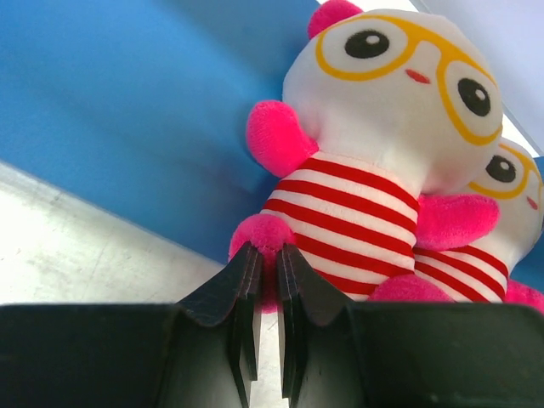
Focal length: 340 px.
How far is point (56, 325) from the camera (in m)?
0.032
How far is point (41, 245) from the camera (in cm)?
15.5
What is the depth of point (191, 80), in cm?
18.8
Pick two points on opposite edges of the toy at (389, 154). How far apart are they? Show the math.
Actual size: about 12.6 cm
Edge pixels: (247, 135), (483, 168)
Size in pixels = sqrt((483 - 247)^2 + (168 - 135)^2) = 238 px
